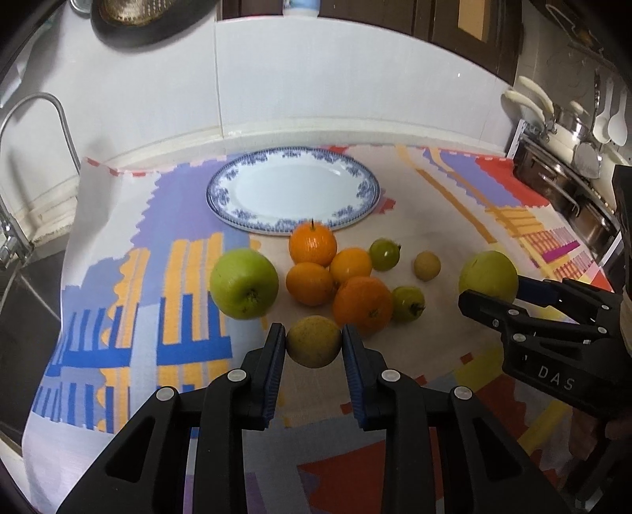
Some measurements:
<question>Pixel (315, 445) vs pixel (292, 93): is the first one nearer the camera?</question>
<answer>yes</answer>
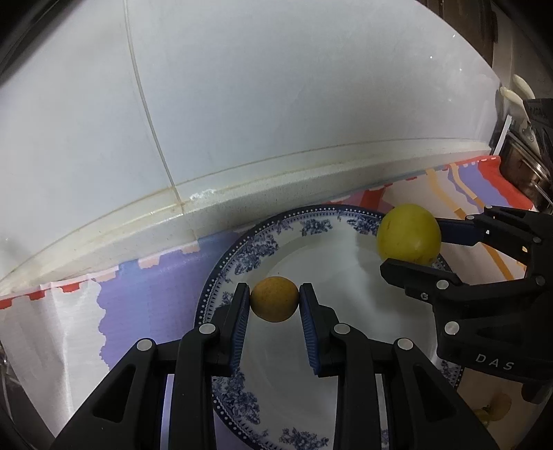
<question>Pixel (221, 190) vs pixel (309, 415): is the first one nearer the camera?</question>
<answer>no</answer>
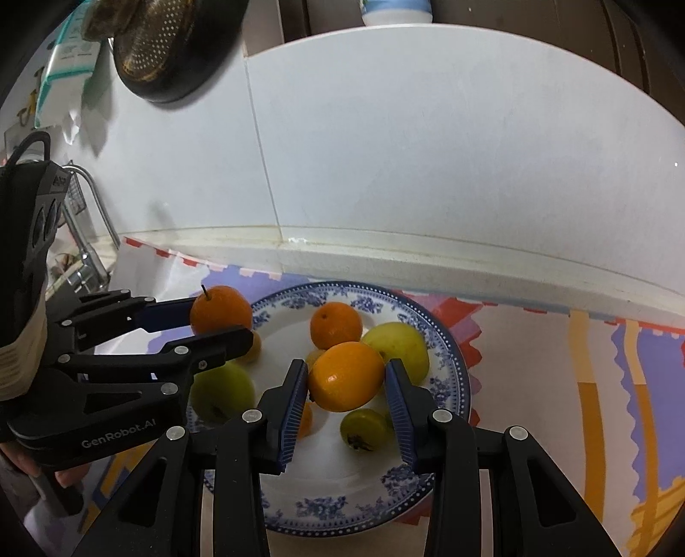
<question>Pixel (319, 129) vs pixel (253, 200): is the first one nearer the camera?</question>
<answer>yes</answer>
